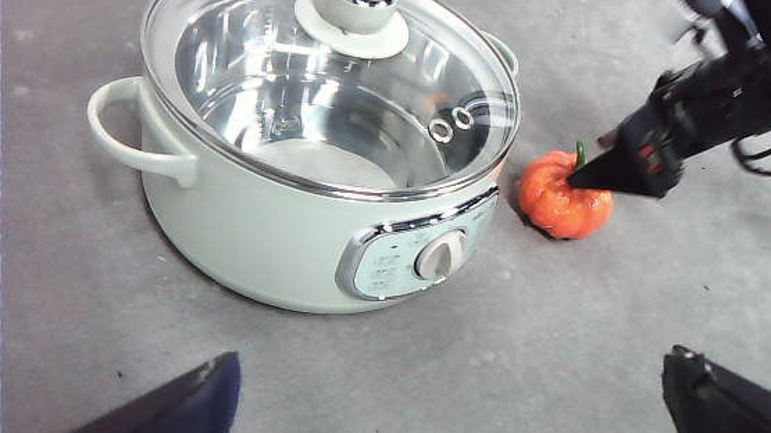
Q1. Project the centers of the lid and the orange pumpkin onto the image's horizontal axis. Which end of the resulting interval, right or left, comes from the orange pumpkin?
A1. Right.

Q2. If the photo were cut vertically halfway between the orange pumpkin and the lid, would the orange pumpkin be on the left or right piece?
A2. Right.

